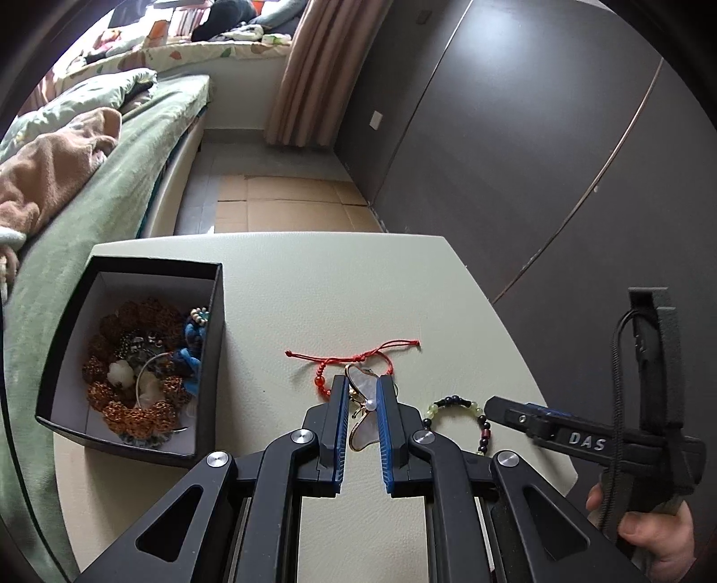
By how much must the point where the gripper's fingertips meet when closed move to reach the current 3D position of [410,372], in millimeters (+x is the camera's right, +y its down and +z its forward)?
(41, 15, 91)

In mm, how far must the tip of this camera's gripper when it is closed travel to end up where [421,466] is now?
65

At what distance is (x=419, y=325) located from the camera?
25.5cm

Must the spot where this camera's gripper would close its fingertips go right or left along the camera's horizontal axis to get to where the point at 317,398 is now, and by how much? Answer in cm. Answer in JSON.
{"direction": "left", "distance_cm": 3.0}

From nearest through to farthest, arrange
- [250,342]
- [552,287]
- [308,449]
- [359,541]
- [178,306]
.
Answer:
[308,449], [359,541], [178,306], [250,342], [552,287]

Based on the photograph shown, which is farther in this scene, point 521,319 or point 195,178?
point 195,178

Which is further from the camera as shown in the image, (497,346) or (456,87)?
(456,87)

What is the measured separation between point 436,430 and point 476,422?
0.044 m

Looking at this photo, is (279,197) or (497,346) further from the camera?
(279,197)

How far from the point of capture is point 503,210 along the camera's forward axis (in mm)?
621

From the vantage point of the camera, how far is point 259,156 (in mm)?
1255

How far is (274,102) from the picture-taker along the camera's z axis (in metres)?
1.122

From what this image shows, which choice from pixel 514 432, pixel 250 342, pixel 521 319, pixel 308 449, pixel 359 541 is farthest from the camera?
pixel 521 319

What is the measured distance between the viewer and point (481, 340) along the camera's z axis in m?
0.268

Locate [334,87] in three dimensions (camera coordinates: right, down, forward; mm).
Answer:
(-144, -1220, 1130)

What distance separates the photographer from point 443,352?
24.4 centimetres

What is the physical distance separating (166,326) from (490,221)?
29.52 inches

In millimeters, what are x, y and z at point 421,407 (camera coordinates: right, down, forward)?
(47, 75, 204)

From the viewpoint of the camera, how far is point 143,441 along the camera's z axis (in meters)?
0.112

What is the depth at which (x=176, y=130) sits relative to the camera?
50.7 centimetres

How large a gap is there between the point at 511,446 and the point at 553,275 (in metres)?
0.487

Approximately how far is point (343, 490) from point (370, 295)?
17.0 cm

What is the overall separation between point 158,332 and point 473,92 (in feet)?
3.148

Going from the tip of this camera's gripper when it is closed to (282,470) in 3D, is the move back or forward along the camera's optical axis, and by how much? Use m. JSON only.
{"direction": "back", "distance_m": 0.070}

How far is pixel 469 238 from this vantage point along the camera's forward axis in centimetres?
74.0

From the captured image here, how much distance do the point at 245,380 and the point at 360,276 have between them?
0.148 metres

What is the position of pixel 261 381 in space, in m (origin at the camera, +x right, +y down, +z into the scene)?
(-0.068, 0.048, 0.177)
